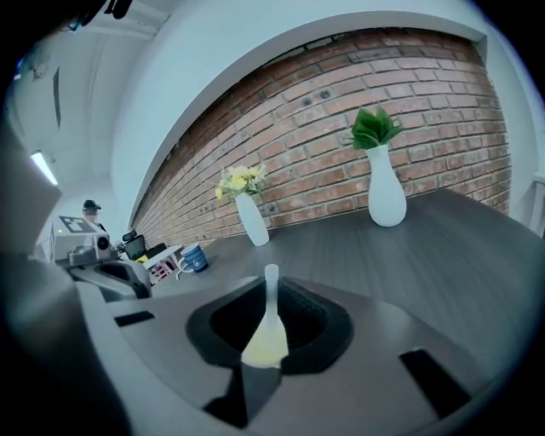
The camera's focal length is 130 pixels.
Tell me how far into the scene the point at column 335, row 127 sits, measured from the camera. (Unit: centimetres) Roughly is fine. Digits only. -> 37
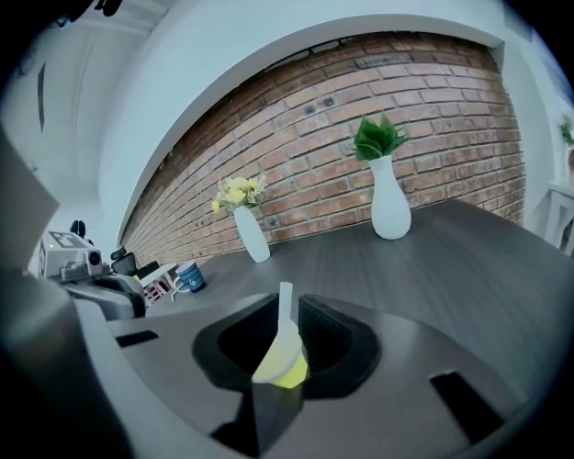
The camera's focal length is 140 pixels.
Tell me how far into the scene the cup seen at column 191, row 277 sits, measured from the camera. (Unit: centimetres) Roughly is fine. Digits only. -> 41
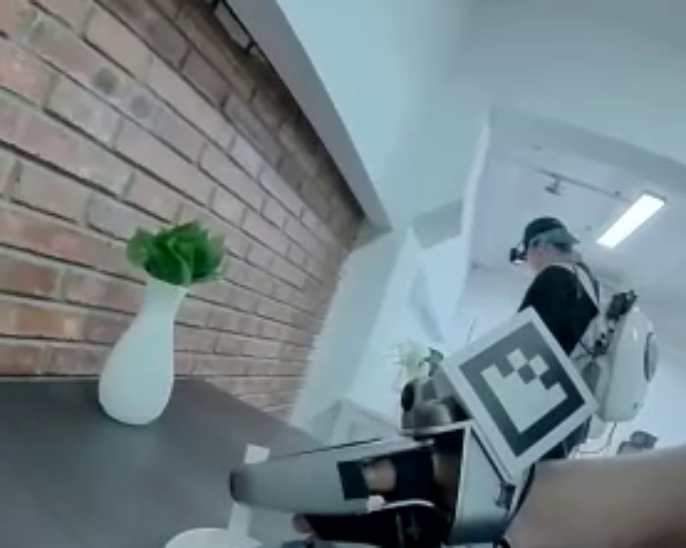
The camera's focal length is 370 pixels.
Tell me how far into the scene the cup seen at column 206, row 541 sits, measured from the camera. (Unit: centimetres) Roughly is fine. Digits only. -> 18
